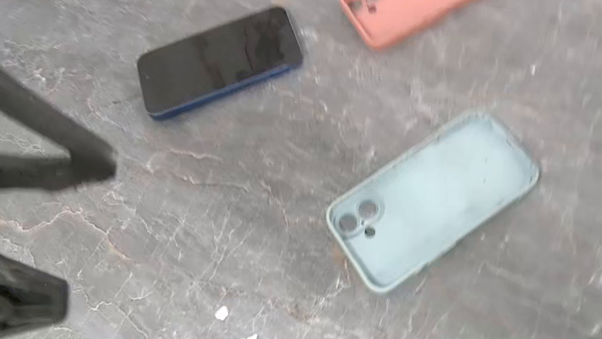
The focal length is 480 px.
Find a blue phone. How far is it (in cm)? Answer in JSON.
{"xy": [221, 61], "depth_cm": 43.7}
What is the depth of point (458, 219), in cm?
34.9
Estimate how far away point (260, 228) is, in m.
0.371
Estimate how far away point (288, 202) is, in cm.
37.7
